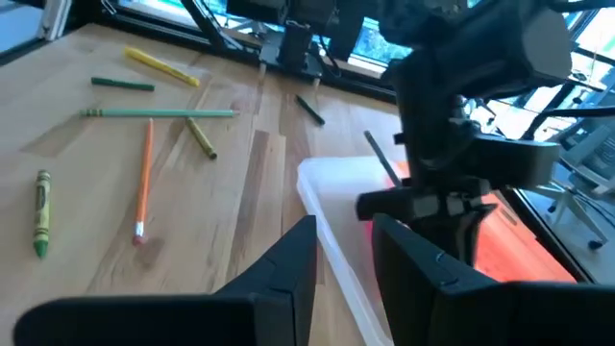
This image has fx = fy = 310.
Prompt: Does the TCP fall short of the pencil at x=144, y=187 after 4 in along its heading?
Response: yes

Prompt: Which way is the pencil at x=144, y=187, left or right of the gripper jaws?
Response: Aligning the TCP with the pencil at x=144, y=187 requires a shift to the left.

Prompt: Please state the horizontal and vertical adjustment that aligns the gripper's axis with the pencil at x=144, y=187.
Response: The in-plane displacement from the gripper axis to the pencil at x=144, y=187 amounts to 6.7 in left and 2.4 in down.

